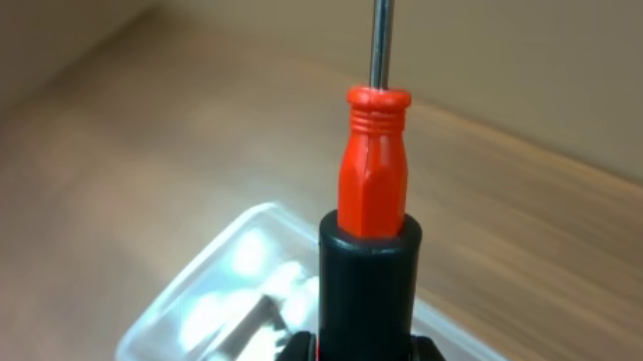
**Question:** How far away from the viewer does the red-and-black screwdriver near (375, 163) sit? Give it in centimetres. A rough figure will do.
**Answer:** About 7 cm

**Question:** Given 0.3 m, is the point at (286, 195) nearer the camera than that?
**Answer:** No

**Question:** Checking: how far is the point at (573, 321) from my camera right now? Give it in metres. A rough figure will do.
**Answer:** About 0.40 m

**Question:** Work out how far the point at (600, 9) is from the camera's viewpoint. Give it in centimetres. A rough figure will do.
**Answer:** About 37 cm

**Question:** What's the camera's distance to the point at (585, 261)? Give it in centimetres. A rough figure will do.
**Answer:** About 43 cm

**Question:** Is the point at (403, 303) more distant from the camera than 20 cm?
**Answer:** No

